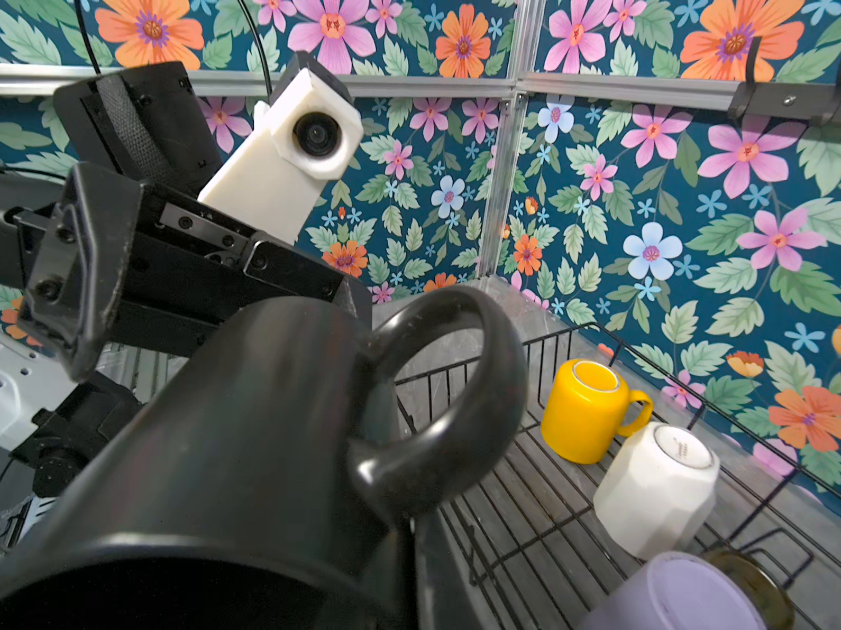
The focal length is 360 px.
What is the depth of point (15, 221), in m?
0.21
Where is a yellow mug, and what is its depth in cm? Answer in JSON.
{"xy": [592, 397], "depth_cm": 39.9}
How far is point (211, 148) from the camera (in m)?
0.22
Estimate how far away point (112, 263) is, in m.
0.11
